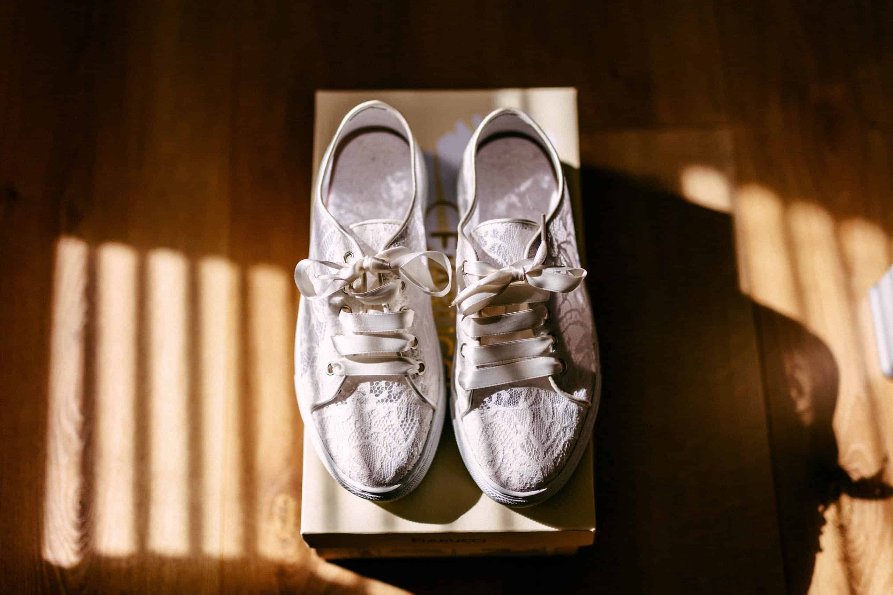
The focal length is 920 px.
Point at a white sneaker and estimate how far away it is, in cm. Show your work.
Location: (370, 312)
Endpoints: (367, 104), (372, 500)
Size in pixels = √((372 - 367)² + (500 - 104)²) = 396 px
Real size ≈ 25.8 cm
Depth = focal length · real size / size in pixels = 920 · 25.8 / 396 = 59.9 cm
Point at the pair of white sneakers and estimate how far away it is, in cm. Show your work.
Location: (395, 315)
Endpoints: (398, 112), (491, 497)
Size in pixels = √((491 - 398)² + (497 - 112)²) = 396 px
Real size ≈ 25.7 cm
Depth = focal length · real size / size in pixels = 920 · 25.7 / 396 = 59.7 cm
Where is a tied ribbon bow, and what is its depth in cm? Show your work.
Location: (375, 266)
Endpoints: (295, 280), (450, 269)
Size in pixels = √((450 - 295)² + (280 - 269)²) = 155 px
Real size ≈ 10.0 cm
Depth = focal length · real size / size in pixels = 920 · 10.0 / 155 = 59.4 cm
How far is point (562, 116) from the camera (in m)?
0.686
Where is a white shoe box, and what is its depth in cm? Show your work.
Location: (447, 477)
Endpoints: (440, 552), (462, 92)
Size in pixels = √((462 - 440)² + (552 - 92)²) = 461 px
Real size ≈ 30.5 cm
Depth = focal length · real size / size in pixels = 920 · 30.5 / 461 = 60.9 cm
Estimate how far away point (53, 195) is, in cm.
76.0
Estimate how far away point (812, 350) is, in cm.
71.3
